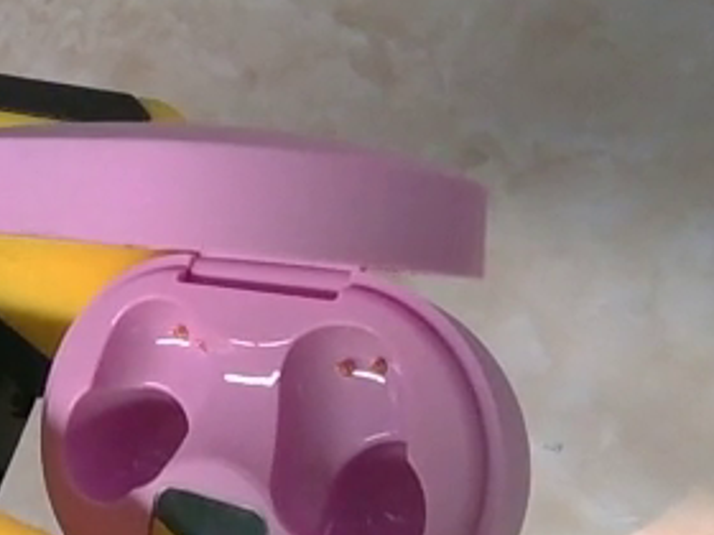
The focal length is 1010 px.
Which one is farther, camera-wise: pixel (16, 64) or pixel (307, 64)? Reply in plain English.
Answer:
That's pixel (16, 64).
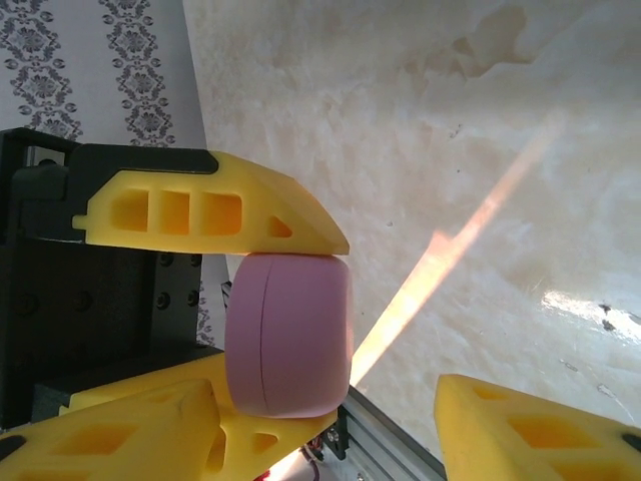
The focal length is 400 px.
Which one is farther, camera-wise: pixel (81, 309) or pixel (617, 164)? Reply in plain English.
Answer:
That's pixel (617, 164).
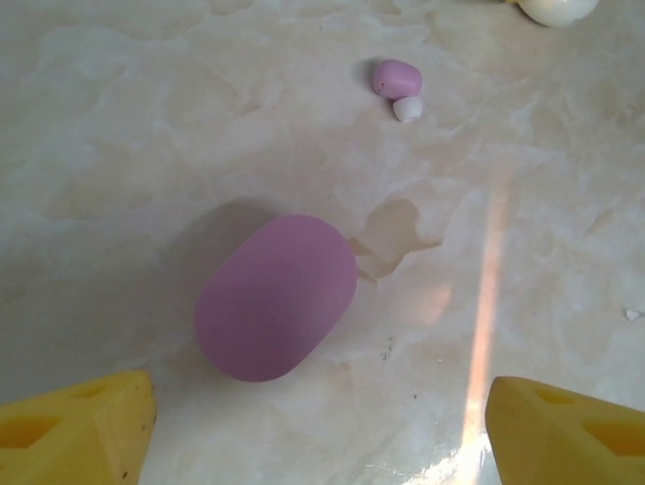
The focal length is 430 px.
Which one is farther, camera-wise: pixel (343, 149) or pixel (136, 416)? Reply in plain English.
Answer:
That's pixel (343, 149).
